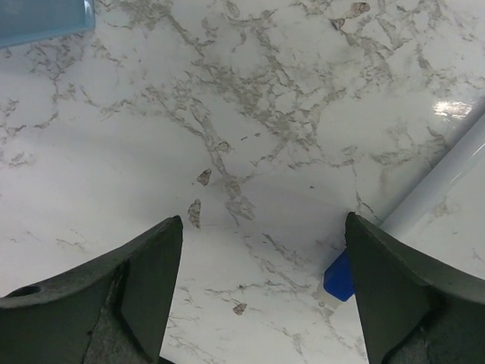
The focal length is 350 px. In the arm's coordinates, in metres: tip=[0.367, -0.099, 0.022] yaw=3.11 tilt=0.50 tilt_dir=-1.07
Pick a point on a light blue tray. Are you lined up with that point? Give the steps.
Light blue tray: at (27, 2)
Going straight down, the gripper lands at: (269, 210)
Offset right in the picture ≈ -0.068 m
Offset up in the picture ≈ 0.085 m
Picture right, in the arm's axes = (cos(yaw), sin(yaw)) = (cos(3.11), sin(3.11)) = (-1.000, 0.032)
Picture up, in the arm's axes = (-sin(yaw), cos(yaw)) = (-0.032, -1.000)
Move = offset right · picture right + offset up · picture up = -0.068 · (-1.000, 0.032) + 0.085 · (-0.032, -1.000) = (0.065, -0.087) m
Goal = tip + move = (0.367, -0.099) + (0.065, -0.087) = (0.432, -0.186) m
Length of the move = √(0.065² + (-0.087)²) = 0.109 m
Lined up (within 0.02 m)? 0.109 ≥ 0.02, so no
